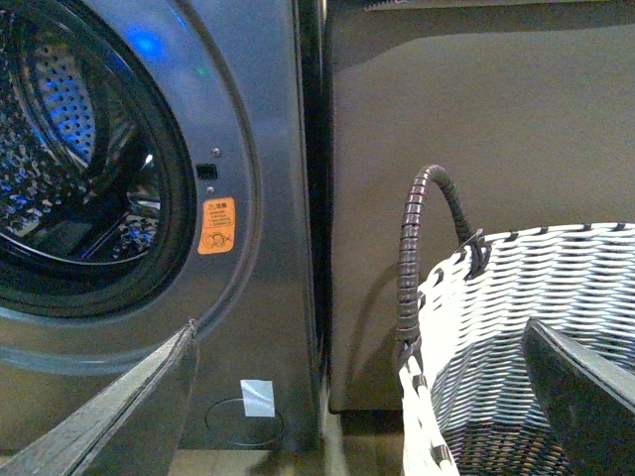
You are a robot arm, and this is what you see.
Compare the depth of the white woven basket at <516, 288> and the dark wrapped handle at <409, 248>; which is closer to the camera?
the dark wrapped handle
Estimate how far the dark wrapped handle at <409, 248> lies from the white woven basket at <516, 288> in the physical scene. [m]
0.204 m
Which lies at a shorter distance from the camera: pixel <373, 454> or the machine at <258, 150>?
the machine at <258, 150>
